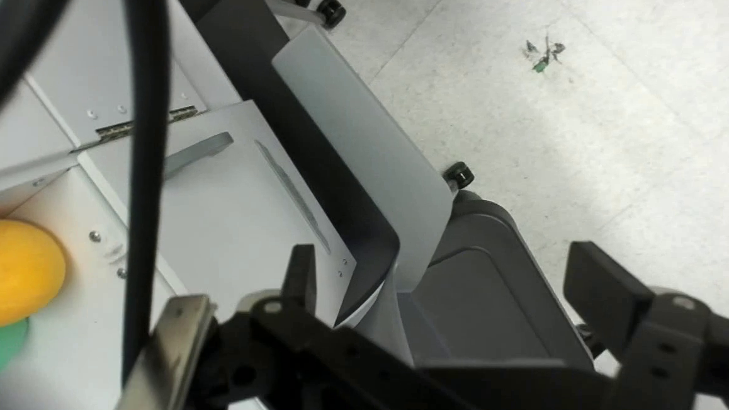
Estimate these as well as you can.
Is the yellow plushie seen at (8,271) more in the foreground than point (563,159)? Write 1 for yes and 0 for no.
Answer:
1
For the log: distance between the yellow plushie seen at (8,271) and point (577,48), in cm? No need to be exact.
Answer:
102
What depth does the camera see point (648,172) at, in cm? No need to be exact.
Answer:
102
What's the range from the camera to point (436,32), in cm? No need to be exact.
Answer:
100
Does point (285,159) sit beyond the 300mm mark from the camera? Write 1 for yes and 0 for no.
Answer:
1
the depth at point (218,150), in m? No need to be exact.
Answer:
0.41
